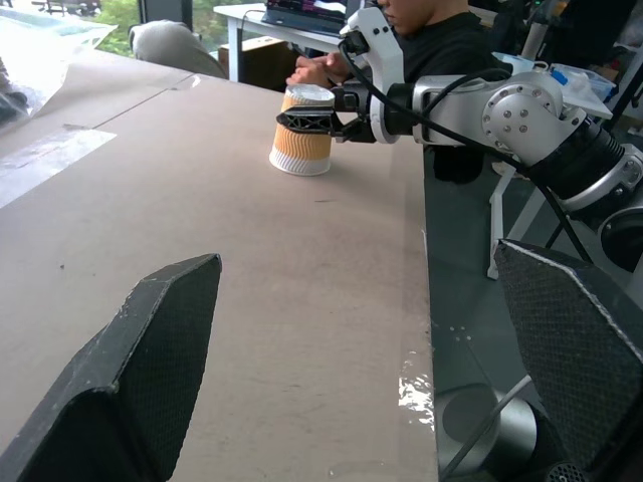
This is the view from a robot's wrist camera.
Prompt: Compare pixel [352, 101] with pixel [550, 348]: which one is closer to the camera?
Response: pixel [550, 348]

Prompt: Which is farther away in this picture, pixel [360, 26] or pixel [40, 345]?
Response: pixel [360, 26]

Prompt: I'd like the distance from the camera to pixel [298, 94]. In inches, please. No need to be exact.
Response: 17 in

